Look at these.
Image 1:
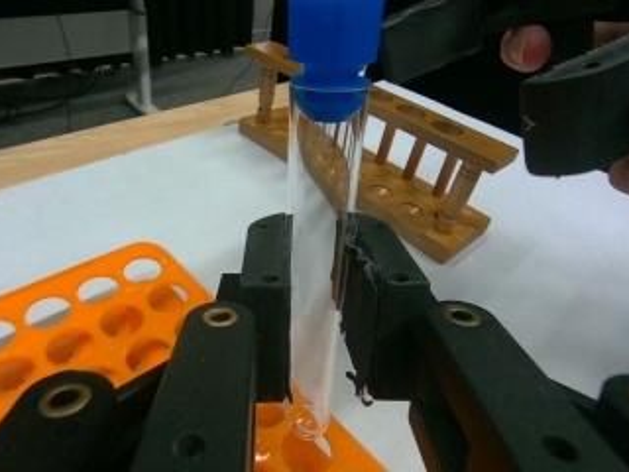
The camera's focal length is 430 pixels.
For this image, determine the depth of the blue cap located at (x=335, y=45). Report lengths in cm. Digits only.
6.1

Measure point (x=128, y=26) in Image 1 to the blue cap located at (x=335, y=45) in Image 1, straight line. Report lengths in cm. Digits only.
184.9

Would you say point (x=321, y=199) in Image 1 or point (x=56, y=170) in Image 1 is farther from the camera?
point (x=56, y=170) in Image 1

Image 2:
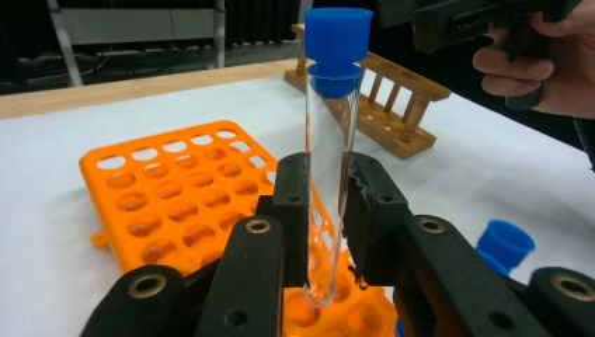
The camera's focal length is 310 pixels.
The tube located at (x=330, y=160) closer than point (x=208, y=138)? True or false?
True

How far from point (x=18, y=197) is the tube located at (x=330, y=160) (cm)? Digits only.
27.3

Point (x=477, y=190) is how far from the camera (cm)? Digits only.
34.1

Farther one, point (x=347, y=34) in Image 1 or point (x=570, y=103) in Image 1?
point (x=570, y=103) in Image 1

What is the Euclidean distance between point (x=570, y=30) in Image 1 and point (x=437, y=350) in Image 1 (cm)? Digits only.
15.0

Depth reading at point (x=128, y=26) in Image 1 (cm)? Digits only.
157.6

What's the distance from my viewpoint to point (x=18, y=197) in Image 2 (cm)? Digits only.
23.3

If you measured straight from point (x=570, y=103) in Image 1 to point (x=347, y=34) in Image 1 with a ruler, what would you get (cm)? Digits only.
5.6

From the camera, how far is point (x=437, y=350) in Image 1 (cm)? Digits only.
6.9

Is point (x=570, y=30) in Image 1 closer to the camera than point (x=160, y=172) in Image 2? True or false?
True

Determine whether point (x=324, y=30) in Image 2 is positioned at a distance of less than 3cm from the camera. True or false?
False

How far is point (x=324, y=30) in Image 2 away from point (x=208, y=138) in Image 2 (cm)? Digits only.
27.5

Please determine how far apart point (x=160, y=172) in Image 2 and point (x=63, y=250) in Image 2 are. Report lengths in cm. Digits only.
8.2

